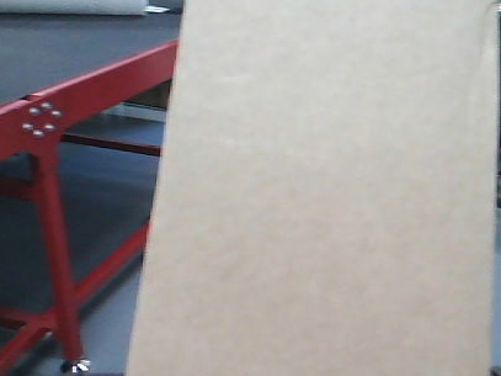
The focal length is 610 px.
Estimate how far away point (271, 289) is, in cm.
8.1
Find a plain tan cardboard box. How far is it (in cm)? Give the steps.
Pixel: (314, 252)
Edge pixels: (146, 259), (493, 269)
Span in pixels = sqrt((493 - 146)^2 + (269 - 259)^2) = 347 px
Real span ≈ 4.7 cm
Distance from the camera = focal length * real span / span in pixels = 610 * 4.7 / 347 = 8.3 cm
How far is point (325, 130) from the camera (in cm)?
8.5
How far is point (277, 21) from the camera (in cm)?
8.8
